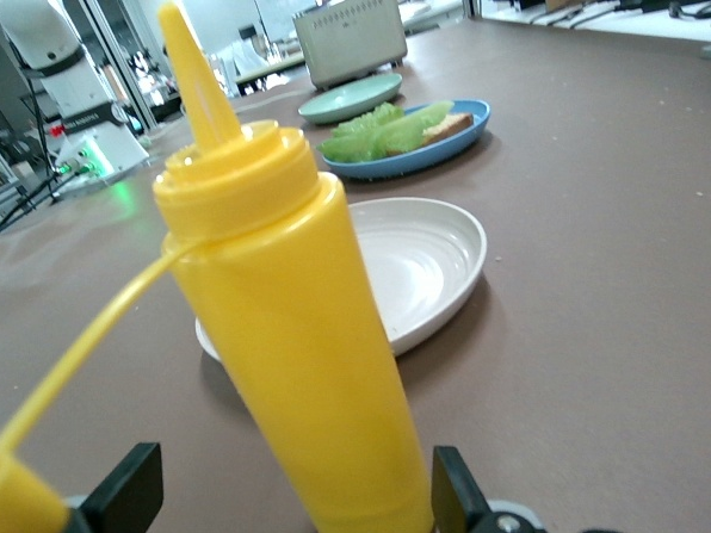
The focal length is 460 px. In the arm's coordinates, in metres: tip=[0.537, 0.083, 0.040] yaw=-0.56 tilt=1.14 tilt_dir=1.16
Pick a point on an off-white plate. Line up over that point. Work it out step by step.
Off-white plate: pixel (422, 245)
Where the gripper would land: (338, 519)
Gap right in the picture ≈ 0.069 m
Gap up in the picture ≈ 0.187 m
Picture right, in the arm's axes = (cos(yaw), sin(yaw)) = (cos(-0.56), sin(-0.56)) = (0.847, -0.531)
Picture up, in the arm's axes = (-sin(yaw), cos(yaw)) = (0.531, 0.847)
Move = gap right × picture right + gap up × picture up = 0.069 × (0.847, -0.531) + 0.187 × (0.531, 0.847) = (0.158, 0.122) m
Target = tip + move = (0.537, 0.083) + (0.158, 0.122) = (0.695, 0.205) m
Distance to move = √(0.158² + 0.122²) = 0.200 m
Lined up to begin with (within 0.02 m)? 0.200 ≥ 0.02, so no
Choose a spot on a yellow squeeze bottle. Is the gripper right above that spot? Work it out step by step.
Yellow squeeze bottle: pixel (274, 283)
Where the gripper would land: (338, 519)
Gap right in the picture ≈ 0.025 m (measured in the arm's xy plane; from this camera angle, the point appears left of the landing spot)
Gap up in the picture ≈ -0.021 m (measured in the arm's xy plane; from this camera angle, the point appears above the landing spot)
Picture right, in the arm's axes = (cos(yaw), sin(yaw)) = (cos(-0.56), sin(-0.56)) = (0.847, -0.531)
Picture up, in the arm's axes = (-sin(yaw), cos(yaw)) = (0.531, 0.847)
Move = gap right × picture right + gap up × picture up = 0.025 × (0.847, -0.531) + (-0.021) × (0.531, 0.847) = (0.010, -0.031) m
Target = tip + move = (0.537, 0.083) + (0.010, -0.031) = (0.547, 0.052) m
Distance to move = √(0.010² + (-0.031)²) = 0.033 m
Lined up (within 0.02 m)? 0.033 ≥ 0.02, so no
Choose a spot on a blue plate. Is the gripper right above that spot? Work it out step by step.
Blue plate: pixel (418, 160)
Where the gripper would land: (338, 519)
Gap right in the picture ≈ 0.094 m
Gap up in the picture ≈ 0.352 m
Picture right, in the arm's axes = (cos(yaw), sin(yaw)) = (cos(-0.56), sin(-0.56)) = (0.847, -0.531)
Picture up, in the arm's axes = (-sin(yaw), cos(yaw)) = (0.531, 0.847)
Move = gap right × picture right + gap up × picture up = 0.094 × (0.847, -0.531) + 0.352 × (0.531, 0.847) = (0.267, 0.248) m
Target = tip + move = (0.537, 0.083) + (0.267, 0.248) = (0.804, 0.331) m
Distance to move = √(0.267² + 0.248²) = 0.364 m
Lined up (within 0.02 m)? 0.364 ≥ 0.02, so no
